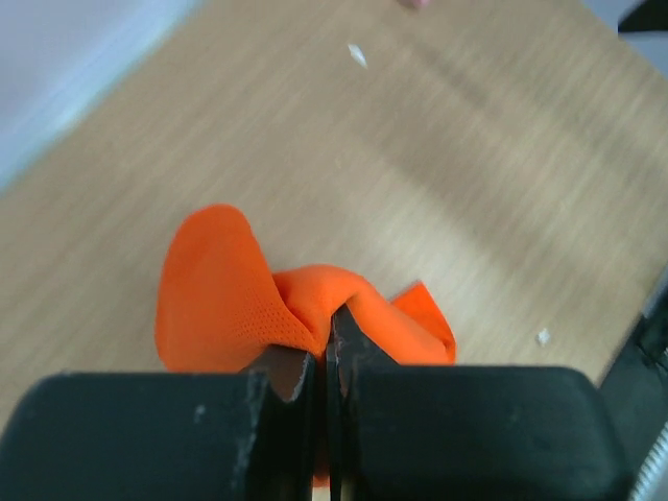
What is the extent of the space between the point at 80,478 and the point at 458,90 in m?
0.60

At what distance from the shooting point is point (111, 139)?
470mm

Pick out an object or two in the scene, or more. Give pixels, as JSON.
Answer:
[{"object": "orange t-shirt", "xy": [224, 303]}]

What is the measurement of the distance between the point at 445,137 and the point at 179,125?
33.3 centimetres

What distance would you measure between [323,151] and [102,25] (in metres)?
0.28

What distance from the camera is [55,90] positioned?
0.46m

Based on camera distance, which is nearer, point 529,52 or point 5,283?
point 5,283

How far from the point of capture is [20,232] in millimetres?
443

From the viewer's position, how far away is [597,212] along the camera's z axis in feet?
1.83

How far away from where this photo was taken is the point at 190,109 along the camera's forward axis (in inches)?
19.21

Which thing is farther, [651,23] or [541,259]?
[541,259]

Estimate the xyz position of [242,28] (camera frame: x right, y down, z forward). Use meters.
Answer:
(-0.116, -0.281, 0.510)

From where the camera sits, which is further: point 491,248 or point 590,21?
point 590,21

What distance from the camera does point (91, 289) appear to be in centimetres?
44.8

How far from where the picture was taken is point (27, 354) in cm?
43.0

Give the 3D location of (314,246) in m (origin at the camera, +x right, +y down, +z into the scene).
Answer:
(-0.024, -0.007, 0.491)

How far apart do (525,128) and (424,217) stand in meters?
0.20

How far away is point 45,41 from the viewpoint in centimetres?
41.0
